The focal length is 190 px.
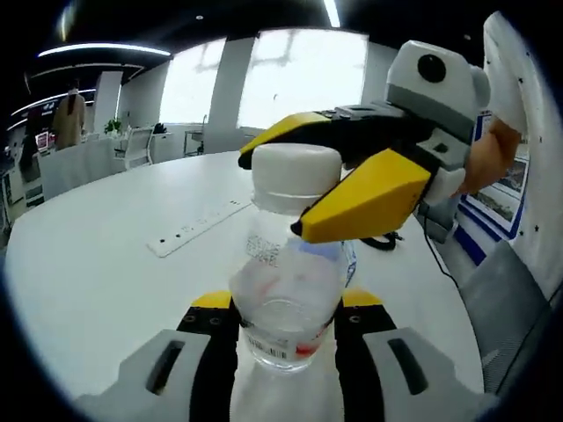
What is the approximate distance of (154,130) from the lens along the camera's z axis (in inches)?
94.81

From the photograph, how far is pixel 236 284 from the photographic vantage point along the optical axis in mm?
82

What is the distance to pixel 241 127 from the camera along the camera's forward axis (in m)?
2.704

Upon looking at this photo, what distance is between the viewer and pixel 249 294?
77 mm

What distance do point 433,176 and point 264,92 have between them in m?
2.962

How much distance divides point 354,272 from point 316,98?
99.45 inches

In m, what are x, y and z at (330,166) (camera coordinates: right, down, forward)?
(0.014, -0.014, 0.057)

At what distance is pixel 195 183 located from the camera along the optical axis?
1.844 feet

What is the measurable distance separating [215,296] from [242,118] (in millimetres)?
3057

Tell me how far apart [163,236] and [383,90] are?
8.743 ft

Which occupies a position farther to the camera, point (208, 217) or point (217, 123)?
point (217, 123)

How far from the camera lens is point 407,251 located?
1.279 ft

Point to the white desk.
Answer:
(96, 265)

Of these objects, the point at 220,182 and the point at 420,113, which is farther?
the point at 220,182

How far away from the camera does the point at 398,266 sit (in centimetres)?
33.0

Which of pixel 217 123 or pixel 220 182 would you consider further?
pixel 217 123

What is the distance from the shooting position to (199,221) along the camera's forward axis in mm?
361

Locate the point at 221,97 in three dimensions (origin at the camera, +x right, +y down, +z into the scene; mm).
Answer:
(-1115, -1909, 2593)
